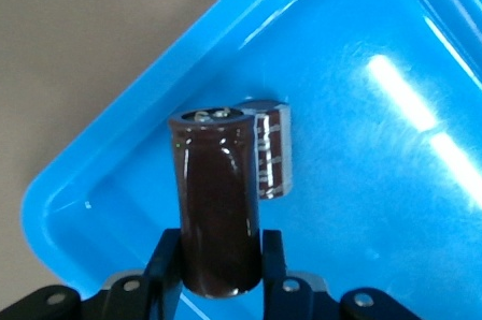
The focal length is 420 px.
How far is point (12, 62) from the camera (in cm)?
23.1
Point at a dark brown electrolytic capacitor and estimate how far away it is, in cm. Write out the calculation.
Location: (214, 139)
Opposite edges: (180, 206), (257, 199)
Span in pixels = √((257 - 180)² + (206 - 199)²) = 77 px
Real span ≈ 2.5 cm
Depth = focal length × real span / span in pixels = 420 × 2.5 / 77 = 13.6 cm
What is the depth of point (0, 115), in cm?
23.9
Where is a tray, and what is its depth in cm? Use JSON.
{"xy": [439, 194], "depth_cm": 23.3}
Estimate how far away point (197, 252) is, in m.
0.135
